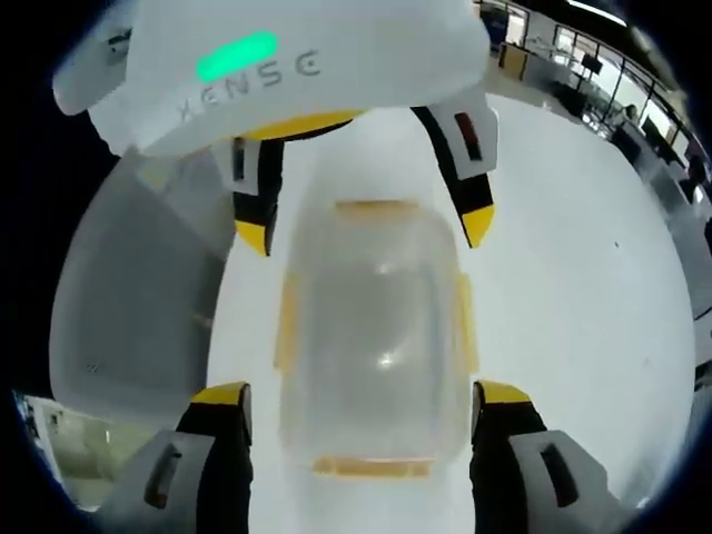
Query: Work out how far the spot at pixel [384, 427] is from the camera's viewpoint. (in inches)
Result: About 6.5 in
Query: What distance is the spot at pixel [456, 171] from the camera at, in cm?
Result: About 9.0 cm
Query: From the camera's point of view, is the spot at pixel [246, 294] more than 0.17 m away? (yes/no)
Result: Yes
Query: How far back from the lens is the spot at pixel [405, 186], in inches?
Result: About 10.8 in
